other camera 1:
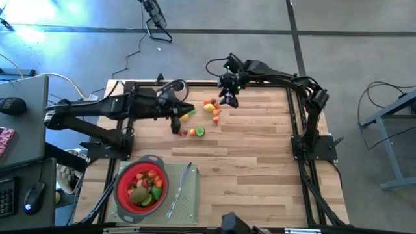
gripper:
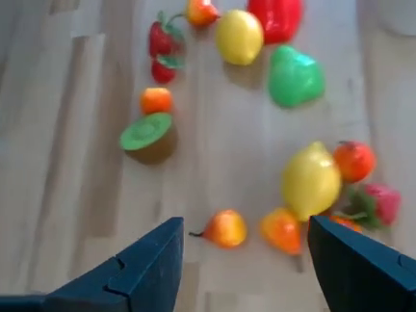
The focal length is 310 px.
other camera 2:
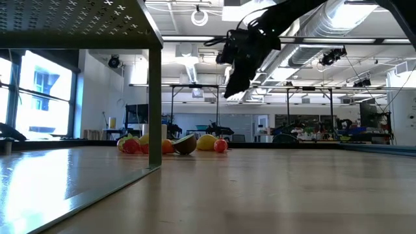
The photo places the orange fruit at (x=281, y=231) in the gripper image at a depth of 23 centimeters.
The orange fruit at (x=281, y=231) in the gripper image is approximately 3 centimeters in width.
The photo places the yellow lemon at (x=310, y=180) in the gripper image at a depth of 22 centimeters.
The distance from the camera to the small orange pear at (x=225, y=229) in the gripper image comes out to 24 centimeters.
